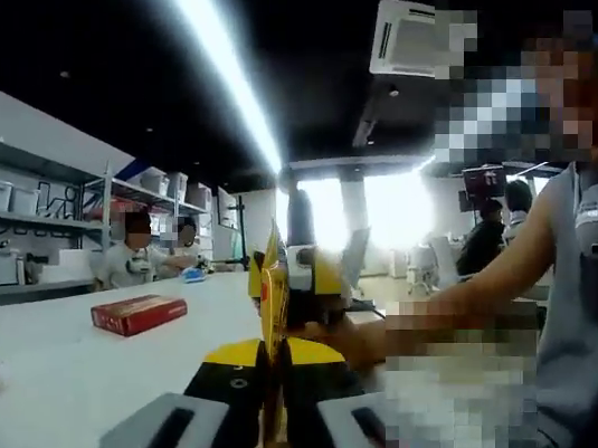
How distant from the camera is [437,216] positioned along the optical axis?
4479 mm

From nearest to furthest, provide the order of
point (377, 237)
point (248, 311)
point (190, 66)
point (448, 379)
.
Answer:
point (448, 379)
point (248, 311)
point (190, 66)
point (377, 237)

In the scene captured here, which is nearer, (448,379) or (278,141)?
(448,379)

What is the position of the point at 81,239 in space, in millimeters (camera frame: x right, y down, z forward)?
(-2492, 158, 1851)

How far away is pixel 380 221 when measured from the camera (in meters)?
4.72

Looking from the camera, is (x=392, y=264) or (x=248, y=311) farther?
(x=392, y=264)

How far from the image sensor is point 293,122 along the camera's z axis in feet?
11.16

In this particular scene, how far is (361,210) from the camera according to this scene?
15.859 ft

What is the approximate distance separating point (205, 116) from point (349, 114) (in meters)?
2.08

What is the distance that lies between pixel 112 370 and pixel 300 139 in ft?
13.45

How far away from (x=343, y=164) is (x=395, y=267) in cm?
235.8

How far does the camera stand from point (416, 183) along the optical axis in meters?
4.74

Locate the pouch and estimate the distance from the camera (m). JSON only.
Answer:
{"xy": [272, 295], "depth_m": 0.121}

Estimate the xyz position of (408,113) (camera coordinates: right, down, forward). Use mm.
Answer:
(1726, -1715, 3113)

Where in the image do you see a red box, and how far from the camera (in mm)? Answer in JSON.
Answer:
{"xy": [139, 314], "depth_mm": 410}

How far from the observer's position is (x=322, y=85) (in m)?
2.57

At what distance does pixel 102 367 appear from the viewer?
0.21 meters

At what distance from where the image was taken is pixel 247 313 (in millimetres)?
602

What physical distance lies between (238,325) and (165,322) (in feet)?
0.64

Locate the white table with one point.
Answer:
(64,373)
